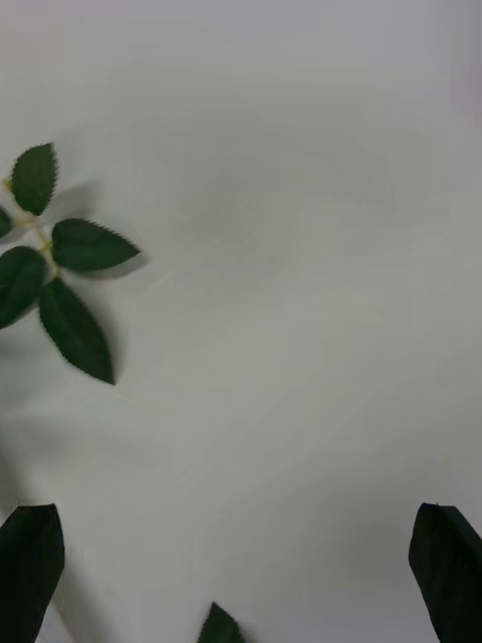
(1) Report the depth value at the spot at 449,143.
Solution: about 271 mm
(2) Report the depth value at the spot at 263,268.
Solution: about 264 mm
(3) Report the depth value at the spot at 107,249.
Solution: about 248 mm
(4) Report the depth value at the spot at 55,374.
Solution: about 257 mm
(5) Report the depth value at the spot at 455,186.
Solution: about 270 mm
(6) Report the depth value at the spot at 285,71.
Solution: about 271 mm
